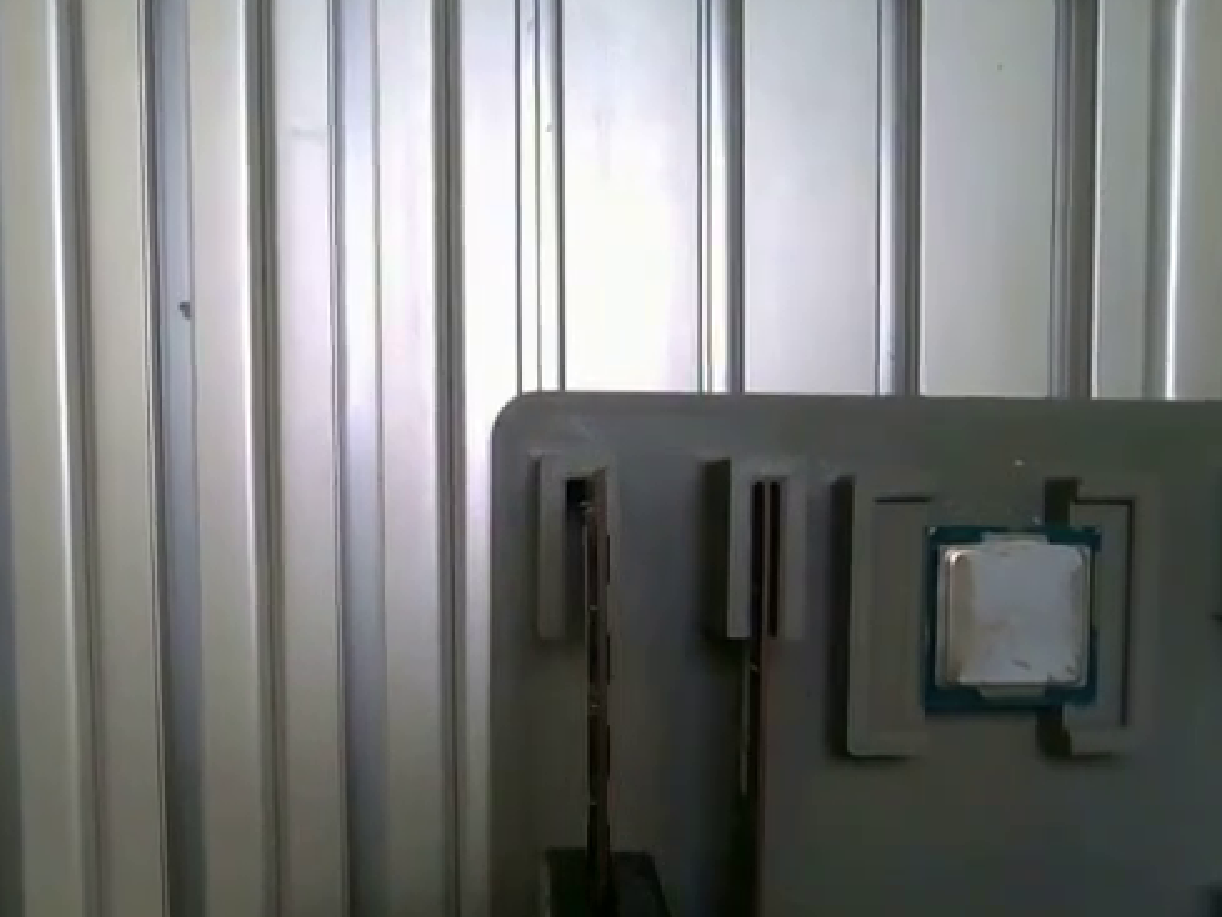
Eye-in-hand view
If this photo were flipped top-to-bottom, on which side of centre would the square silver processor be: left or right? right
Would a gripper entering from the right border of the photo reach the square silver processor sooner than one entering from the left border? yes
